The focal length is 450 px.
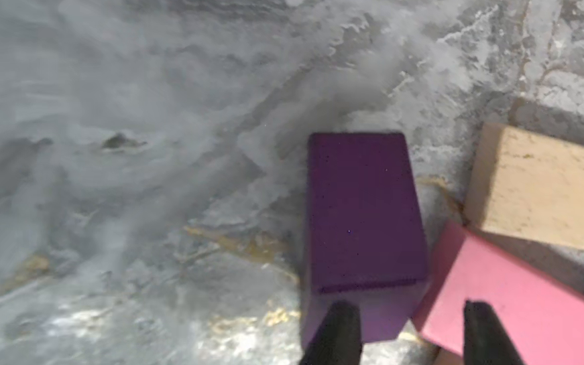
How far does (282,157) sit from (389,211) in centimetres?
3.4

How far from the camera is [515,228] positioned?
0.415ft

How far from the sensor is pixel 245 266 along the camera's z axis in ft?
0.461

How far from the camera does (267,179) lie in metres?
0.135

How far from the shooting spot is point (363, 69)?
0.129 meters

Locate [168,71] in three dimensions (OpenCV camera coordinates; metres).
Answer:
(-0.031, -0.028, 0.128)

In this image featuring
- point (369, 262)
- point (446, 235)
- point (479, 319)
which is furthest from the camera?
point (446, 235)

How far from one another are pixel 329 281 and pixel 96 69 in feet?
0.253

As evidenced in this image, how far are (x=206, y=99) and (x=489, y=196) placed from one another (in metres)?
0.083

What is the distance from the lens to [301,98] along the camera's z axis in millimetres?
130

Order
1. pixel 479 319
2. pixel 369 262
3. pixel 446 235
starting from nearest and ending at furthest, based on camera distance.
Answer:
pixel 479 319 → pixel 369 262 → pixel 446 235

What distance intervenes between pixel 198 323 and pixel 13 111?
0.225ft

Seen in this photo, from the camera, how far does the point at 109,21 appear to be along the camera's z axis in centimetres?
12.5

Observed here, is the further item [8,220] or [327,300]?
[8,220]

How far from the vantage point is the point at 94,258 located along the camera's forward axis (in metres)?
0.139

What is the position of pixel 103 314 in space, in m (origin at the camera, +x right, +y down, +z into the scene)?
(-0.045, 0.029, 0.142)

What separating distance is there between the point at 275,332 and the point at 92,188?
0.199 ft

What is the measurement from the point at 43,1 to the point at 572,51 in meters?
0.152

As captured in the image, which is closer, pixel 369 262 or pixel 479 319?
pixel 479 319

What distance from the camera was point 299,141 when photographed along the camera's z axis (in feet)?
0.437

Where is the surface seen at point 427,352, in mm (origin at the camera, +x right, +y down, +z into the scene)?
(43, 49, 150)

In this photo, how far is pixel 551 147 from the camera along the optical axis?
4.77 inches

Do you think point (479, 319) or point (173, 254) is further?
point (173, 254)
